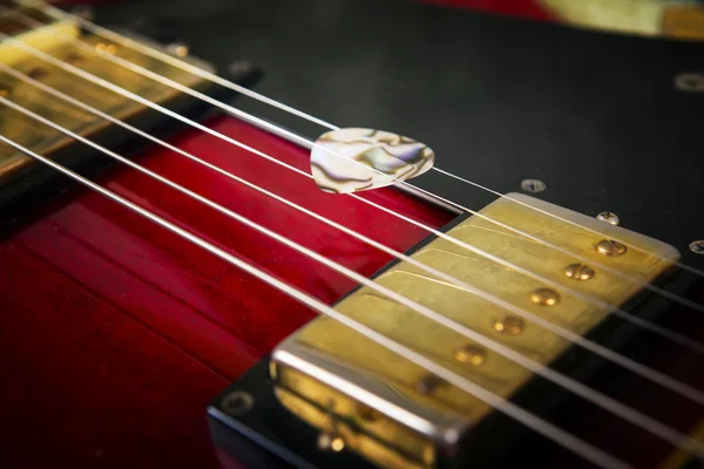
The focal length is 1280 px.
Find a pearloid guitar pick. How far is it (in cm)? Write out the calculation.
Position in the image: (366, 157)
Edges: (311, 163), (434, 156)
Size in the image = sqrt((434 - 311)^2 + (163 - 156)^2) = 123 px
Real size: about 2.9 cm
Depth = focal length * real size / size in the image = 1280 * 2.9 / 123 = 30.2 cm
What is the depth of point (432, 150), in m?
0.305
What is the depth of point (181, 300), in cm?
27.1
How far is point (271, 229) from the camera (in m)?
0.288
